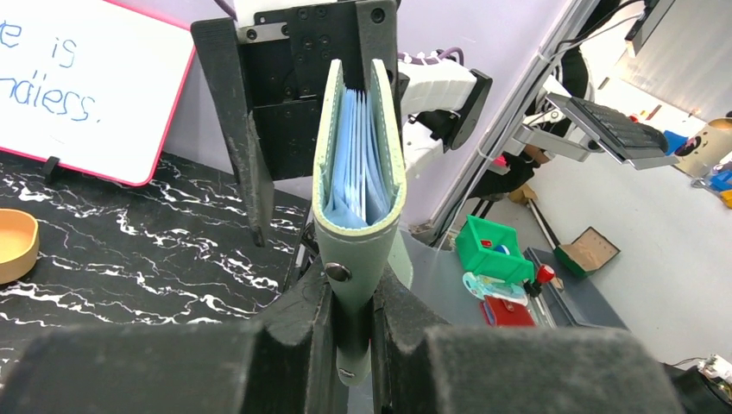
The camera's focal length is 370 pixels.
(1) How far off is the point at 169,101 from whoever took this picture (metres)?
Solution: About 0.650 m.
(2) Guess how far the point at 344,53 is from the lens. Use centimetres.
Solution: Maybe 22.0 cm.
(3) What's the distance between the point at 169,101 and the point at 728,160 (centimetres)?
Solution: I'd say 271.3 cm.
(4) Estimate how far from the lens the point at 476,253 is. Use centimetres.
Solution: It's 82.6 cm away.
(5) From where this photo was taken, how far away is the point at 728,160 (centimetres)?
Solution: That's 201.0 cm.
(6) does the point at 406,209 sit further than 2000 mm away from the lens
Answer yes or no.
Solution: No
